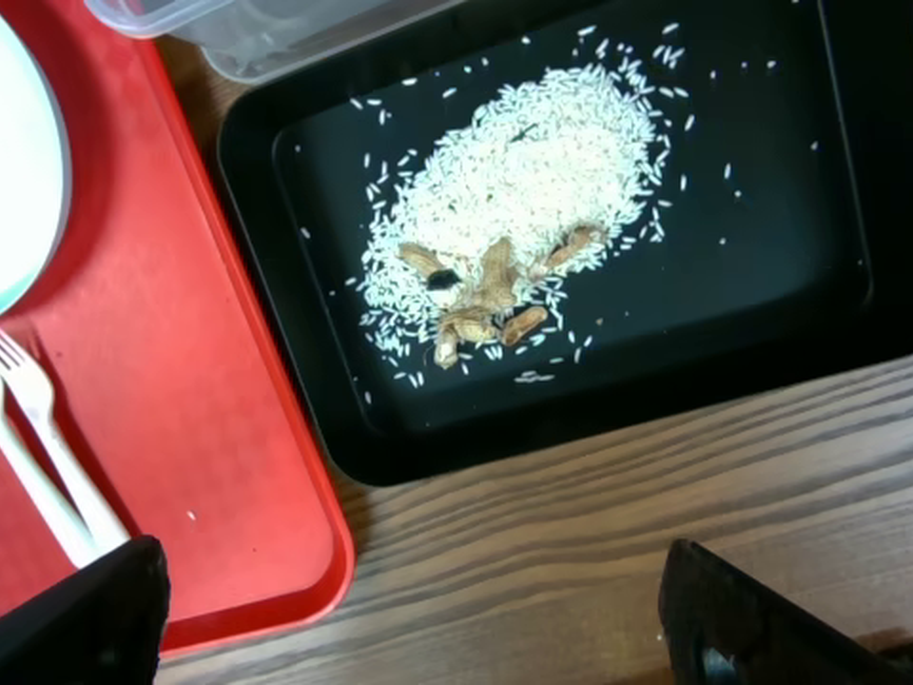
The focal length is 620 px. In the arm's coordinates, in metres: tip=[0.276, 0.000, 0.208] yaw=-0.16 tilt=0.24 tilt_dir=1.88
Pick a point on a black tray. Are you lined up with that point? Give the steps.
Black tray: at (771, 311)
Going straight down, the gripper lands at: (462, 325)
Gap right in the image ≈ 0.142 m
Gap up in the image ≈ 0.010 m
Image right, in the arm's axes = (cos(yaw), sin(yaw)) = (cos(-0.16), sin(-0.16)) = (0.987, -0.159)
Image up, in the arm's axes = (-sin(yaw), cos(yaw)) = (0.159, 0.987)
Move = gap right × image right + gap up × image up = 0.142 × (0.987, -0.159) + 0.010 × (0.159, 0.987) = (0.142, -0.013) m
New position = tip + move = (0.276, 0.000) + (0.142, -0.013) = (0.418, -0.013) m
Length of the move = √(0.142² + (-0.013)²) = 0.143 m
Lined up (within 0.02 m)? 0.143 ≥ 0.02, so no
